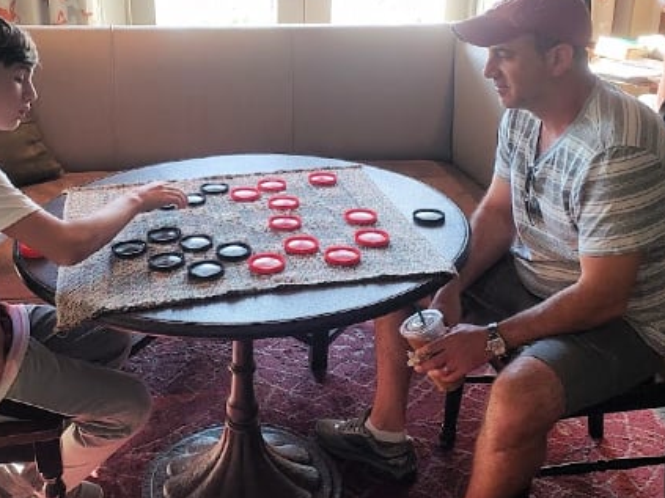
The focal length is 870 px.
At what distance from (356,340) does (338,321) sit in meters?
1.32

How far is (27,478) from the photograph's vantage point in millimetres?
1725

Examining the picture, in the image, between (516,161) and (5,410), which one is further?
(516,161)

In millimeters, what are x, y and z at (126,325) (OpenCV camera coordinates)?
(-323, 121, 1354)

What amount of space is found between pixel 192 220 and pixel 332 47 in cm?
147

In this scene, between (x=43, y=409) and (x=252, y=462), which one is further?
(x=252, y=462)

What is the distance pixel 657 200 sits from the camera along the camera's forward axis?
1.57 metres

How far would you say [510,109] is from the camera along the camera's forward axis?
1.77m

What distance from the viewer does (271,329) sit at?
1.34m

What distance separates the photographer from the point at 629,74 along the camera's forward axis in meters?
3.13

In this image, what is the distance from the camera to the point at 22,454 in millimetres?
1497

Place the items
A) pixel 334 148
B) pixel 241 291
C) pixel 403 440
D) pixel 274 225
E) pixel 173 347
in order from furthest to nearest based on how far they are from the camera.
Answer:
1. pixel 334 148
2. pixel 173 347
3. pixel 403 440
4. pixel 274 225
5. pixel 241 291

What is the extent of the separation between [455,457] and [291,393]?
1.61ft

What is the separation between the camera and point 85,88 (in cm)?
286

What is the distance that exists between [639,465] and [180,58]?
1923 mm

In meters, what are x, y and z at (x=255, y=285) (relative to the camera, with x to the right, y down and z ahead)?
(-0.13, 0.06, 1.44)

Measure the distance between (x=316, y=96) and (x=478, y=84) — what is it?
0.56m

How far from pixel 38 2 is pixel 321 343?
196 cm

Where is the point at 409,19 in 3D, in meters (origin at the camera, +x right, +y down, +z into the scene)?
(0.37, -1.11, 4.18)

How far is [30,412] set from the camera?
151cm

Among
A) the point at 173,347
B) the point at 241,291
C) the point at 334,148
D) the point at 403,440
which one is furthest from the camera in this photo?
the point at 334,148

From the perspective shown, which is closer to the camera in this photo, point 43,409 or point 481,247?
point 43,409

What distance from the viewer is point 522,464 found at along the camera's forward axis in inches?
62.5
